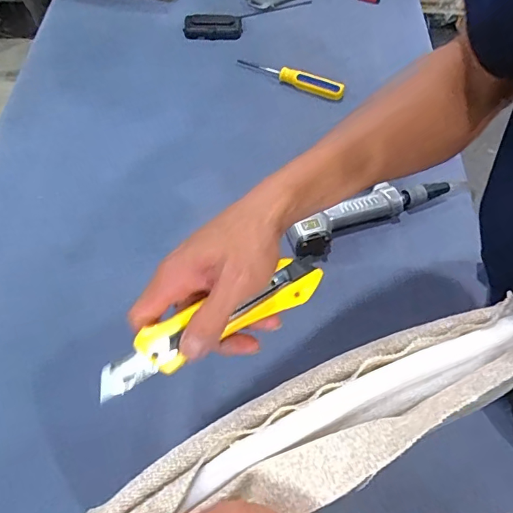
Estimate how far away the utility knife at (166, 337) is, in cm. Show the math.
Edge pixels: (100, 380), (322, 268)
Actual size across the view ≈ 17.3 cm
Size in pixels = √((322 - 100)² + (380 - 268)²) = 249 px
Focal length ≈ 430 px
Distance from the camera = focal length × actual size / size in pixels = 430 × 17.3 / 249 = 29.9 cm
